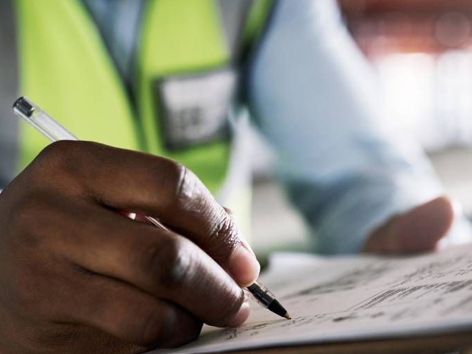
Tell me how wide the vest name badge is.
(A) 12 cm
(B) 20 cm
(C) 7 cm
C

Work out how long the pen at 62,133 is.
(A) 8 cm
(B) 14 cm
B

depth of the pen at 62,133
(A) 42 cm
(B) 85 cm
A

